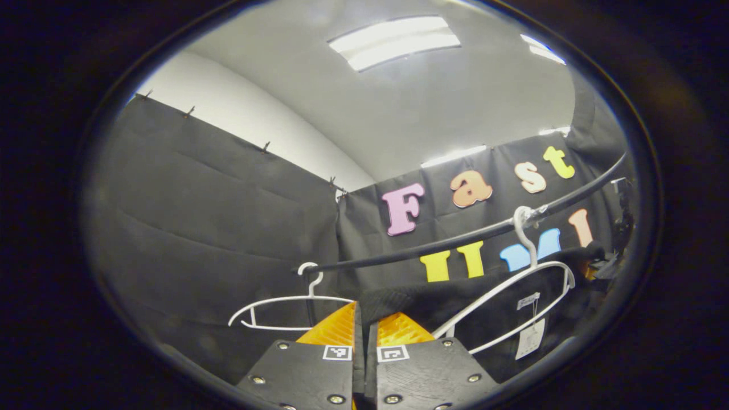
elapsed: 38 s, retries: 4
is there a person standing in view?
No, nobody is visible in the shot.
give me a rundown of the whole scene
A wide round view shows a gripper with orange fingers in front of a dark rod holding white hangers. Black fabric covers the walls, with colorful letters stuck on it, and there are bright lights on the ceiling. One hanger has dark material and a pale tag near it.
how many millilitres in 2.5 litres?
2500 mL
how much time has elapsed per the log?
38 seconds have elapsed.
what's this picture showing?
A fisheye view of a gripper facing white clothes hangers on a dark rod, with colorful letters on the black fabric behind.
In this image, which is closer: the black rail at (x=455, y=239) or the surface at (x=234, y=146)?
the black rail at (x=455, y=239)
